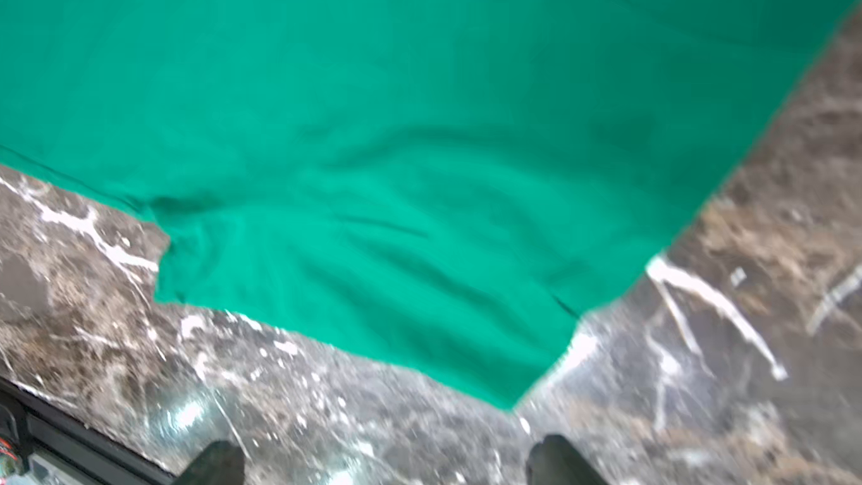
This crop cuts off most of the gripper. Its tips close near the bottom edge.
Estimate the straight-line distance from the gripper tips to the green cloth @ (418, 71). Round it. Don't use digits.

five inches

